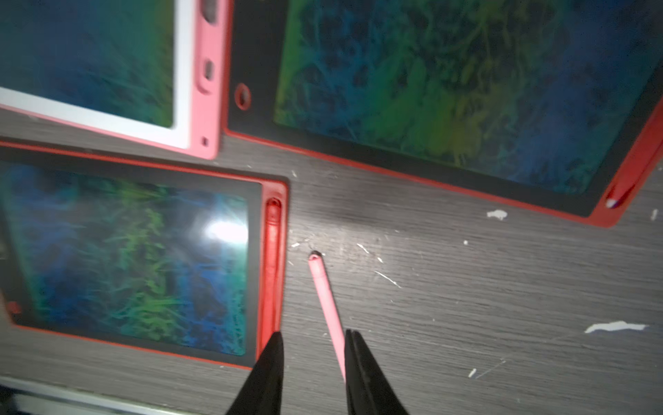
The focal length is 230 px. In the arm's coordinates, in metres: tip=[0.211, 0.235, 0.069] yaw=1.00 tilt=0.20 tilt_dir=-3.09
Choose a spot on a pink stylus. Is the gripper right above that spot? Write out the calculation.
Pink stylus: at (316, 264)
Going straight down, the gripper lands at: (336, 263)
Error right in the picture ≈ -0.013 m
Error up in the picture ≈ 0.001 m
Picture right, in the arm's axes = (cos(yaw), sin(yaw)) = (cos(1.00), sin(1.00)) = (0.540, 0.841)
Picture up, in the arm's axes = (-sin(yaw), cos(yaw)) = (-0.841, 0.540)
Move = error right × picture right + error up × picture up = -0.013 × (0.540, 0.841) + 0.001 × (-0.841, 0.540) = (-0.008, -0.010) m
Target = tip + move = (0.211, 0.235) + (-0.008, -0.010) = (0.203, 0.225) m
Length of the move = √((-0.008)² + (-0.010)²) = 0.013 m
Lined up (within 0.02 m)? 0.013 < 0.02, so yes
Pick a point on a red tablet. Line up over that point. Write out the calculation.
Red tablet: at (143, 252)
Going straight down, the gripper lands at: (336, 263)
Error right in the picture ≈ -0.132 m
Error up in the picture ≈ 0.002 m
Picture right, in the arm's axes = (cos(yaw), sin(yaw)) = (cos(1.00), sin(1.00)) = (0.540, 0.841)
Picture up, in the arm's axes = (-sin(yaw), cos(yaw)) = (-0.841, 0.540)
Move = error right × picture right + error up × picture up = -0.132 × (0.540, 0.841) + 0.002 × (-0.841, 0.540) = (-0.073, -0.110) m
Target = tip + move = (0.211, 0.235) + (-0.073, -0.110) = (0.138, 0.125) m
Length of the move = √((-0.073)² + (-0.110)²) = 0.132 m
Lined up before the move (within 0.02 m)? 0.132 ≥ 0.02, so no
